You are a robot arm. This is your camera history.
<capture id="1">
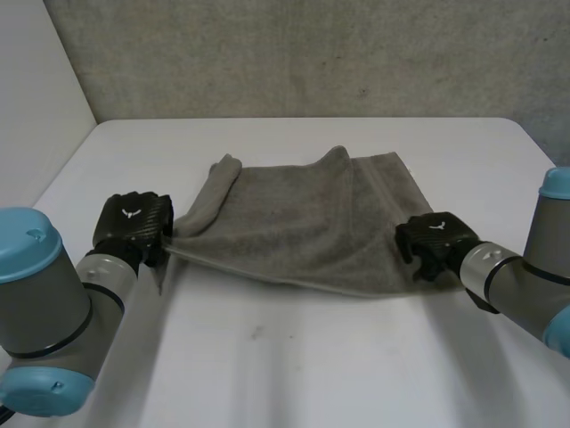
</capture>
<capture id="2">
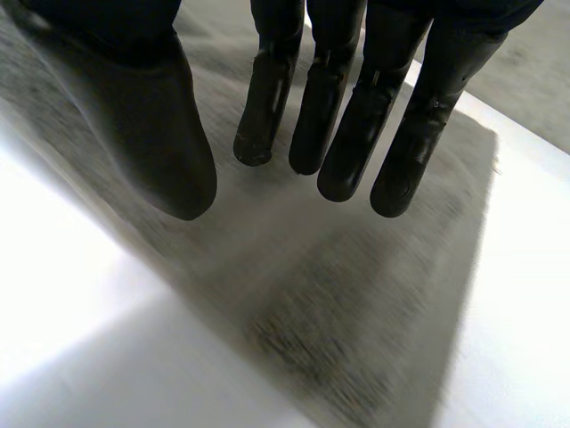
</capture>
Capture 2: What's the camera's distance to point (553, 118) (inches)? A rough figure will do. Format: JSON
{"answer_in": 20}
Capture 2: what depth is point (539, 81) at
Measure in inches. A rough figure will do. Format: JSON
{"answer_in": 20}
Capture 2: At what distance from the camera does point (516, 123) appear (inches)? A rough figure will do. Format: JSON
{"answer_in": 21}
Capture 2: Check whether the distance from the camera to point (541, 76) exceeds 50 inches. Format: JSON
{"answer": false}
